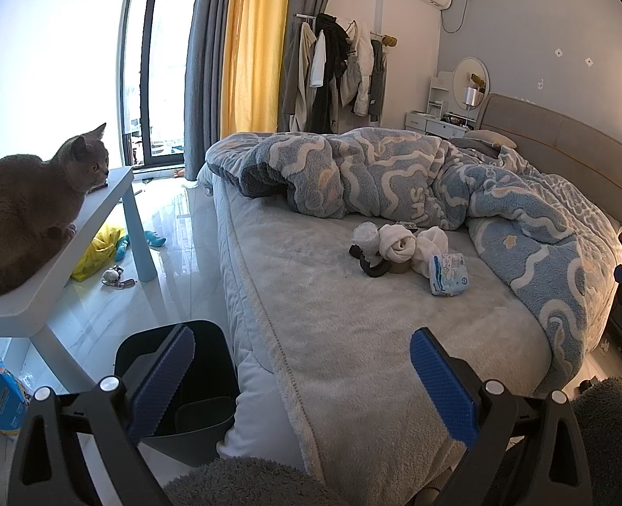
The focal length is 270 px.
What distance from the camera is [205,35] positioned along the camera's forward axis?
4.477ft

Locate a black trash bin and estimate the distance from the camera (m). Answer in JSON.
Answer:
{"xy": [188, 401], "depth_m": 0.562}

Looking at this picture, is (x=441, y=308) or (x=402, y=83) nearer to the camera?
(x=441, y=308)

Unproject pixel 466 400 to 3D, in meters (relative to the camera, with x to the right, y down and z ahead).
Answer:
(0.048, 0.045, 0.064)

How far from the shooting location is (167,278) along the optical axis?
98.2cm

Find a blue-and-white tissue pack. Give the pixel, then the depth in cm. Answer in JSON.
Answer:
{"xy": [448, 275], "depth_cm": 36.1}

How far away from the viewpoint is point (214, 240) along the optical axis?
125.0 centimetres

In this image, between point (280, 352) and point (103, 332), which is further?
point (103, 332)

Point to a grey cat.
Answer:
(28, 206)

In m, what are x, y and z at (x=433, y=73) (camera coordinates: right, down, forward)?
(1.302, -1.867, 2.171)

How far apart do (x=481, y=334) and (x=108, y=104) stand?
244.6 cm

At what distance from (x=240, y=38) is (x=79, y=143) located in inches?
71.68

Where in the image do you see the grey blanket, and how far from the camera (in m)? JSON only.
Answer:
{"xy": [347, 321], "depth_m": 0.297}

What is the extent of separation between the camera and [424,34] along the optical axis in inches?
74.69

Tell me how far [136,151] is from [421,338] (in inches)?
104.09

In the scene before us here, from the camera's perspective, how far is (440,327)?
29.7 cm

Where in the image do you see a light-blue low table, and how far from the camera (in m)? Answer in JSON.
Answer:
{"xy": [117, 193], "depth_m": 0.607}

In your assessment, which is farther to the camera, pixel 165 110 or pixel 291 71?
pixel 165 110

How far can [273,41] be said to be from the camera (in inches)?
61.75

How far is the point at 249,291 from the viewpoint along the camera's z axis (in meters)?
0.35

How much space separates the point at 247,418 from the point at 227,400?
404 mm

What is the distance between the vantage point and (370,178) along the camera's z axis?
535 mm
